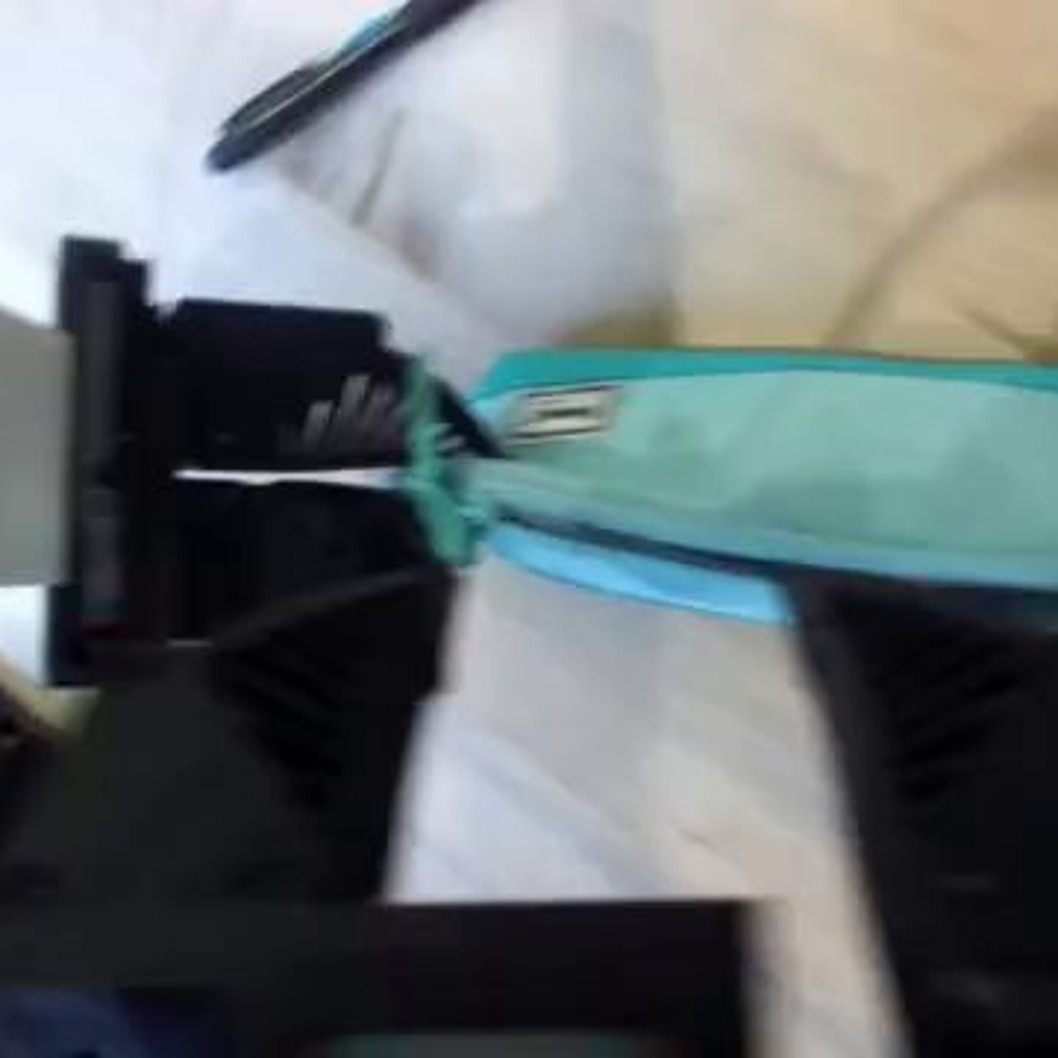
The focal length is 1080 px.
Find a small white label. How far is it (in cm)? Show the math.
Pixel: (556, 412)
Edge pixels: (510, 420), (615, 407)
Size in pixels = √((615 - 510)² + (420 - 407)²) = 106 px
Actual size ≈ 3.4 cm
Distance = focal length × actual size / size in pixels = 1080 × 3.4 / 106 = 34.6 cm
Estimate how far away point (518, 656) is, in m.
0.417
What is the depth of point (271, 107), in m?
0.388
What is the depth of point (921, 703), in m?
0.146
